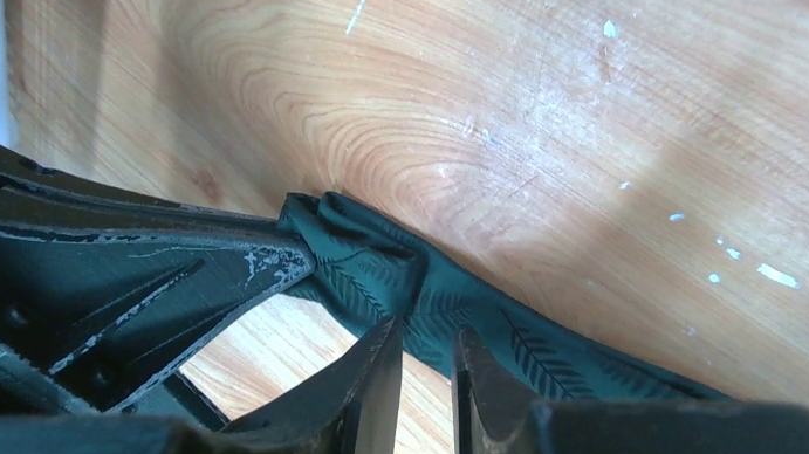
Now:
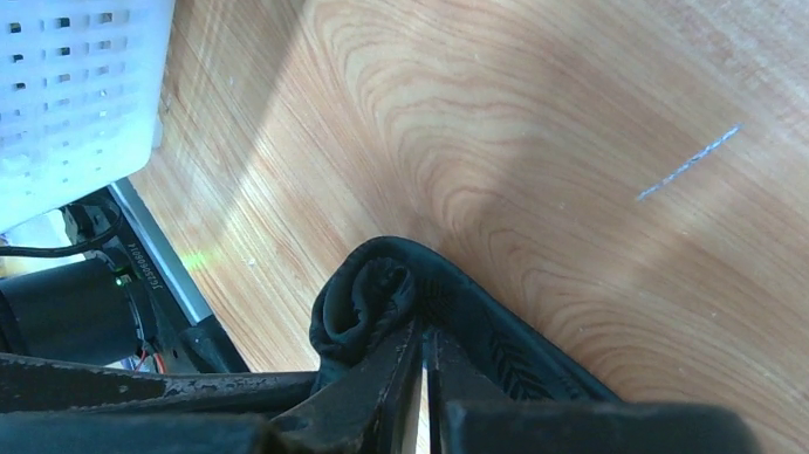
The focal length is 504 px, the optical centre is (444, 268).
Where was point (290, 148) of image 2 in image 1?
[125, 96]
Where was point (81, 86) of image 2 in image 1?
out of view
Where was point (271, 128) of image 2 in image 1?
[107, 86]
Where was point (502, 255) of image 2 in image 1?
[286, 115]
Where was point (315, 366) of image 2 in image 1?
hidden
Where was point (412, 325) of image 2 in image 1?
moved
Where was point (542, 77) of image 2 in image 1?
out of view
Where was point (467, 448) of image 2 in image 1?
on the gripper
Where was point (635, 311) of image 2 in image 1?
[371, 117]
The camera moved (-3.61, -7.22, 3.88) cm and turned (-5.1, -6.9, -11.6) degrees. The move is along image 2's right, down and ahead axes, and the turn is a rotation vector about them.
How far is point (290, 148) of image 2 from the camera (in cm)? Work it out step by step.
Match in image 1: (125, 96)
Lens distortion: small
Without the rotation = (125, 96) rotated by (5.1, 6.9, 11.6) degrees = (237, 3)
Shift in y = 3 - 148 = -145 px
Pixels from centre = 3 - 268 = -265 px
Depth = (focal length * move down - pixels from centre * move ahead) / shift = (504 * (-7.22) - (-265) * 3.88) / (-145) = (-3638.88 - (-1028.2)) / (-145) = -2610.68 / (-145) = 18.0 cm
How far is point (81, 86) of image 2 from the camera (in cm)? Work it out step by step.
Match in image 1: out of view, so can't triangulate
Estimated depth ~ 17.5 cm
